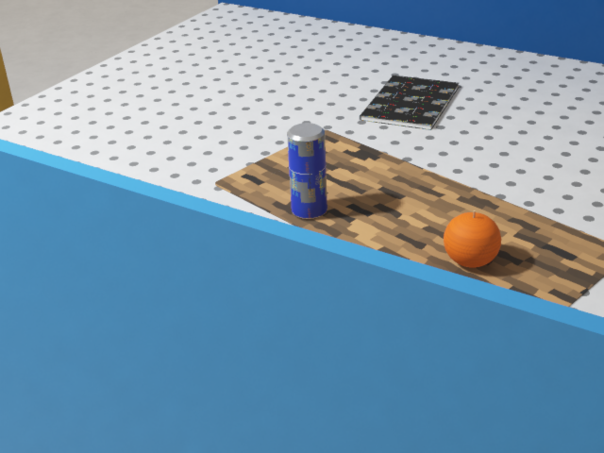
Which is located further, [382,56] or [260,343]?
[382,56]

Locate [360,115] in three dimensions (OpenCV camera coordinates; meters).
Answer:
(0.103, -0.197, 1.531)

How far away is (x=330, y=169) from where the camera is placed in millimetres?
1385

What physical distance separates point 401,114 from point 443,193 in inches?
10.63

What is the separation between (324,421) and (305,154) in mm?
465

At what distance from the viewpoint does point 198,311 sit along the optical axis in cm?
85.5

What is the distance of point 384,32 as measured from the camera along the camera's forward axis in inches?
75.04

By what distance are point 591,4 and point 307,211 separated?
0.80 metres

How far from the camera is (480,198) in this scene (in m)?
1.29

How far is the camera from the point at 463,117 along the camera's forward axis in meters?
1.53

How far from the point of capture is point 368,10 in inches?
75.82

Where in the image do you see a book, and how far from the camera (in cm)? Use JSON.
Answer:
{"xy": [410, 102], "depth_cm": 156.9}

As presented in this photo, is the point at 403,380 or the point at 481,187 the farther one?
the point at 481,187

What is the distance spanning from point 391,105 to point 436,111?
0.09 m

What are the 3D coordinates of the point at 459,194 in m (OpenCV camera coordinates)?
(0.237, -0.048, 1.300)

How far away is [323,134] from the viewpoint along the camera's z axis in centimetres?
119.9

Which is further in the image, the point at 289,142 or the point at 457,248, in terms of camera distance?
the point at 289,142

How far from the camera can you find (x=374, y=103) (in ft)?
5.16
